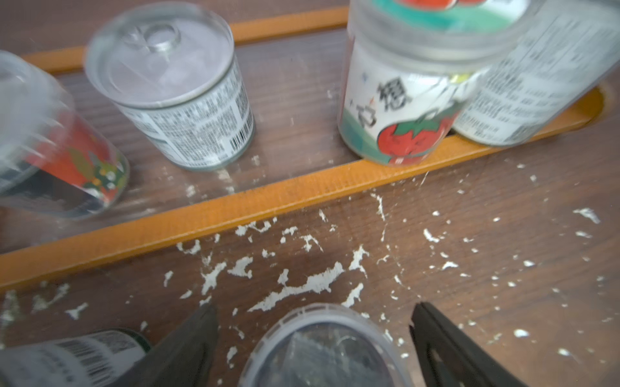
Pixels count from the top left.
(1) Ignoring left-right and up-down, how far ahead of the fingers along the gripper's axis is the silver tin seen at <160, 61>?
Solution: 7.4 centimeters in the pointing direction.
(2) Tell me which way, left or right, the TCP should go for the silver tin seen at <160, 61>.
Solution: Pretty sure it's left.
(3) Which direction along the image's vertical axis must the gripper shift to point at the silver tin seen at <160, 61>?
Solution: Shift up, then it points at the silver tin seen at <160, 61>.
